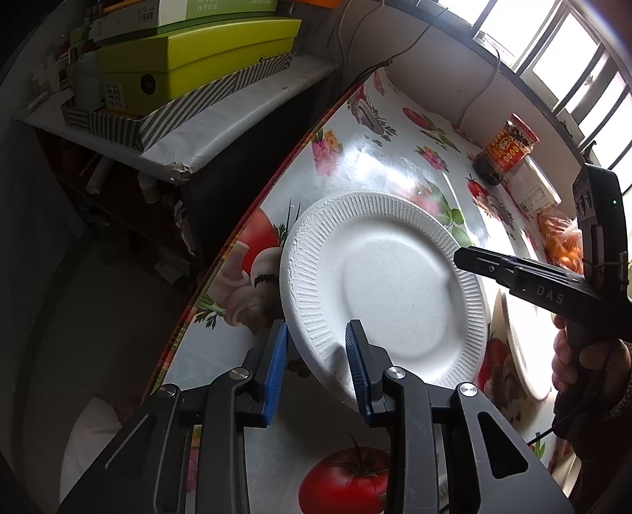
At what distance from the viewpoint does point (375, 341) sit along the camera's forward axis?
5.75 inches

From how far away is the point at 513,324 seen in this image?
0.197 meters

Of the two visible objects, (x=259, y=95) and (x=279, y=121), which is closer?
(x=259, y=95)

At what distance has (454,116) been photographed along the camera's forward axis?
1.350ft

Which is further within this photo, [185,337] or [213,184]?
[213,184]

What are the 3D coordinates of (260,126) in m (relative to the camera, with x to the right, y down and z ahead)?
(-0.070, -0.182, 0.276)

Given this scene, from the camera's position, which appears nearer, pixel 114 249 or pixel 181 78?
pixel 181 78

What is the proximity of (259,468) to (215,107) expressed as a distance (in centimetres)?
33.6

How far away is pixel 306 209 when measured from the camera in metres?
0.179

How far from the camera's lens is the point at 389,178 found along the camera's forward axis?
0.755 ft

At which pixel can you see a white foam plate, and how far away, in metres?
(379, 285), 0.166 metres

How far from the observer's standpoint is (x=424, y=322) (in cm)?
16.4

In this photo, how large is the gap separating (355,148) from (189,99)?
0.185m

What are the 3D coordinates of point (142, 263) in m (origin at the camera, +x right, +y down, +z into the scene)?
(-0.595, -0.006, 0.693)

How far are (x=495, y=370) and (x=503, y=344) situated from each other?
0.105ft

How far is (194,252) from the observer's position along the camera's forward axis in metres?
0.430

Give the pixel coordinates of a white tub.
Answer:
(533, 190)

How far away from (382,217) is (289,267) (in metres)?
0.093

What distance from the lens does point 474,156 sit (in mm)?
372
